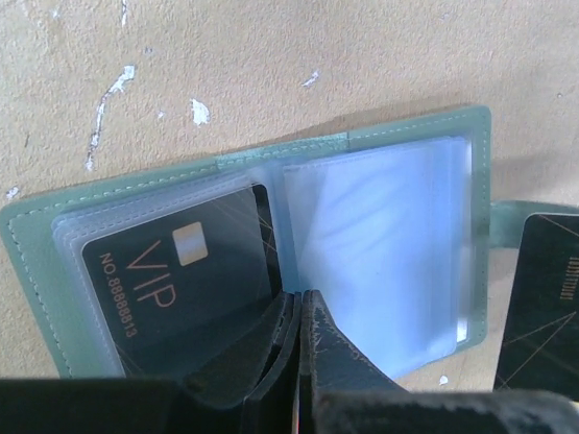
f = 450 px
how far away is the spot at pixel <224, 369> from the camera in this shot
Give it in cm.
8.1 cm.

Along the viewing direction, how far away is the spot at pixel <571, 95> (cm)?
18.6 cm.

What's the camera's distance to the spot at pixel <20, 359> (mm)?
134 mm.

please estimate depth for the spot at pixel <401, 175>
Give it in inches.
6.1 in.

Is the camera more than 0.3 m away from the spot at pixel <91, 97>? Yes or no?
No.

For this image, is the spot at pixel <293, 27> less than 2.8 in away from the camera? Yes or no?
No.

